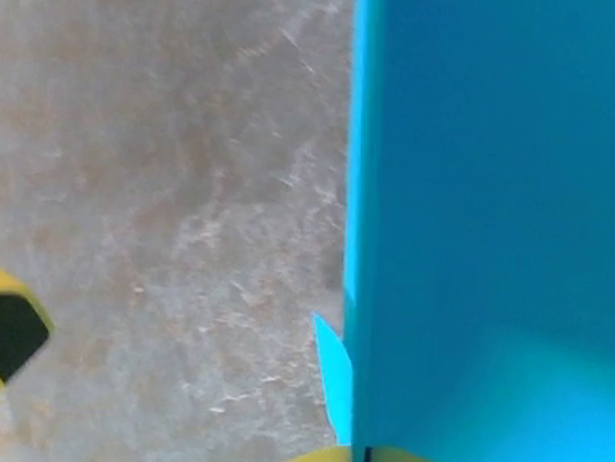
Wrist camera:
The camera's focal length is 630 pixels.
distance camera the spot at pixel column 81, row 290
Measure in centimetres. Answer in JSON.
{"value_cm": 35.5}
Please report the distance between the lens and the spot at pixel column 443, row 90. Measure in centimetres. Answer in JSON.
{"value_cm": 11.4}
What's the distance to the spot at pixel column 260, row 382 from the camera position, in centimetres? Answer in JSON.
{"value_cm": 20.4}
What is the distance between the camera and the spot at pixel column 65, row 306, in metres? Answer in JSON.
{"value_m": 0.393}
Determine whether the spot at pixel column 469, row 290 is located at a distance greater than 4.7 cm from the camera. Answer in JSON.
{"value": true}
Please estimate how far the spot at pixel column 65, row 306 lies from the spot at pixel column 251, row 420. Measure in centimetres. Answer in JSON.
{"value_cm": 22.0}
